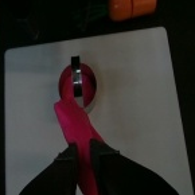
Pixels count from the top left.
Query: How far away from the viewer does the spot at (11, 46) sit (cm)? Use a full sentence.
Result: Along the camera's viewing axis, the spot at (11, 46) is 33.2cm out.
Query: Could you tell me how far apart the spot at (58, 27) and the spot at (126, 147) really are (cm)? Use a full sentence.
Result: Between the spot at (58, 27) and the spot at (126, 147), the distance is 17.8cm.
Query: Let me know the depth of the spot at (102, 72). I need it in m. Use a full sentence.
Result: The z-distance from the camera to the spot at (102, 72) is 0.329m.
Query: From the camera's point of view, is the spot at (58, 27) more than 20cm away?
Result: Yes
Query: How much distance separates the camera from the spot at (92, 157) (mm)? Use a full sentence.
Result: From where the picture was taken, the spot at (92, 157) is about 131mm away.
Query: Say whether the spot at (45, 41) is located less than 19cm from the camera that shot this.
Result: No
